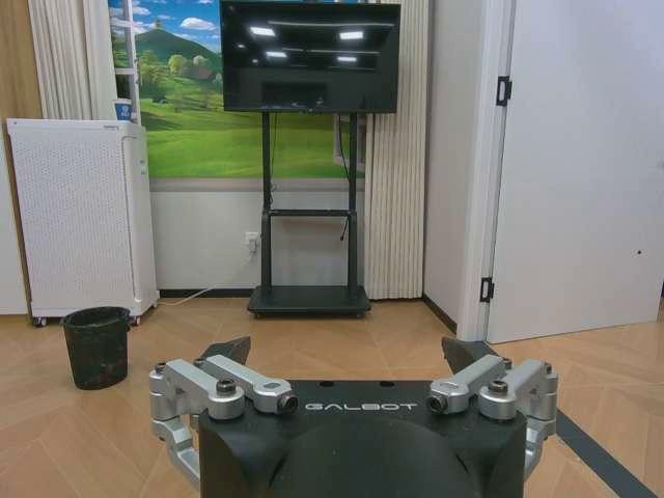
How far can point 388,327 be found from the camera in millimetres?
2191

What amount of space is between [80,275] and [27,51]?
1.20m

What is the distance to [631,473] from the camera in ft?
3.75

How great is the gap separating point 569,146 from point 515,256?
56.8cm

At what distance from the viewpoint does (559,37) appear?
1.77 m

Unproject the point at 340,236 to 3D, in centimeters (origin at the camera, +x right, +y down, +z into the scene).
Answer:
(8.3, -10.7, 263.7)

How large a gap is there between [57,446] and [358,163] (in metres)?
1.98

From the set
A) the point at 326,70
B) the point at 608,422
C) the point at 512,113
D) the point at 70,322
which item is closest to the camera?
the point at 608,422

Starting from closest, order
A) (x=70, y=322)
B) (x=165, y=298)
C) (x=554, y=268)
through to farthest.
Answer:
(x=70, y=322)
(x=554, y=268)
(x=165, y=298)

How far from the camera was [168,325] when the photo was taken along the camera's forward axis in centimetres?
216.4

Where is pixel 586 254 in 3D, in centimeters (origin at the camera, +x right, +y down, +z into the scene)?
(130.4, 1.1, 203.2)

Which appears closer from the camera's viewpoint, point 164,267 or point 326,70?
point 326,70

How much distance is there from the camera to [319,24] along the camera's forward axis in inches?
83.74

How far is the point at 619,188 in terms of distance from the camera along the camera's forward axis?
2006 mm

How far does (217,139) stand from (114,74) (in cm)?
65.2

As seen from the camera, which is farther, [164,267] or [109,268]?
[164,267]

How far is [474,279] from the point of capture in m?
1.95

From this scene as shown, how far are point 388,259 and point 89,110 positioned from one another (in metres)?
1.93

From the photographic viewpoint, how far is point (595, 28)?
1.79 metres

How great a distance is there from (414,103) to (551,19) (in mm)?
792

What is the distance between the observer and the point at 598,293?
210.5 cm

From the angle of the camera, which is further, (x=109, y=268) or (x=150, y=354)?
(x=109, y=268)

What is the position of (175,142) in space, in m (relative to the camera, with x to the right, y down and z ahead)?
(-0.919, -0.664, 2.438)
